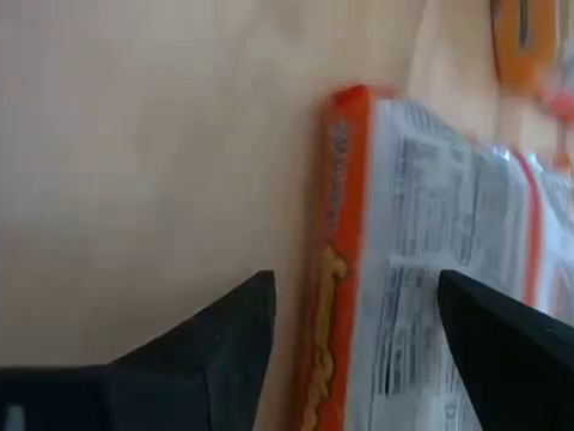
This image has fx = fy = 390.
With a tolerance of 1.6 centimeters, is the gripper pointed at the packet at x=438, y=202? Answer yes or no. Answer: No
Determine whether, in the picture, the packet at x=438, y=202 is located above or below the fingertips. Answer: Above
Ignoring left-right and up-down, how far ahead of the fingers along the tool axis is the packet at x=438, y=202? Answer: Around 1.1 centimeters
